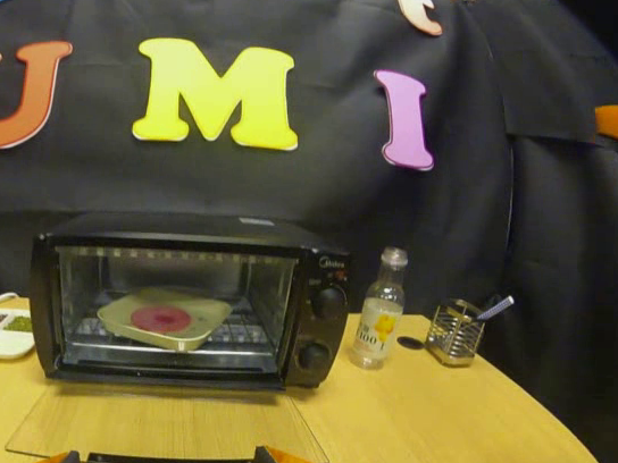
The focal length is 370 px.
Compute the depth of the black electric oven at pixel 316,279 in camera coordinates.
Answer:
363 millimetres
I'm trying to tell which is farther from the camera, the pale plate at pixel 132,313 or the spot at pixel 80,118.
Answer:
The spot at pixel 80,118
Depth of the spot at pixel 191,297 from the viewer?
Answer:
494 millimetres
Between the spot at pixel 139,44 and the spot at pixel 7,124, which is further from where the shot was taken?
Answer:
The spot at pixel 139,44
distance camera the spot at pixel 442,241
Answer:
881 millimetres
In three-dimensional space, how far apart are the black electric oven at pixel 316,279 and the pale plate at pixel 132,313?
Answer:
233 millimetres
